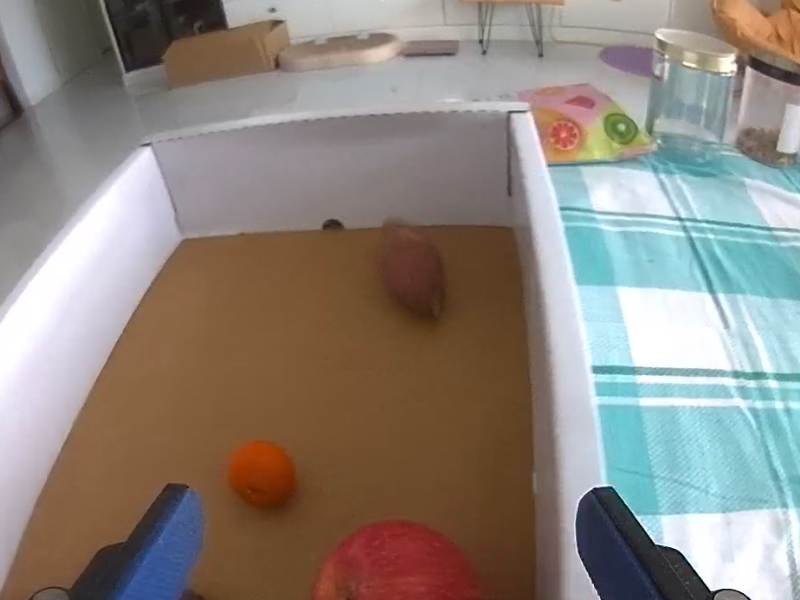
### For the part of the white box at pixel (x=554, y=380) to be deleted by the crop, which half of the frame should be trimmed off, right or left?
Right

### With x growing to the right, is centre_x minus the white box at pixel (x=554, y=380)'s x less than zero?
Yes

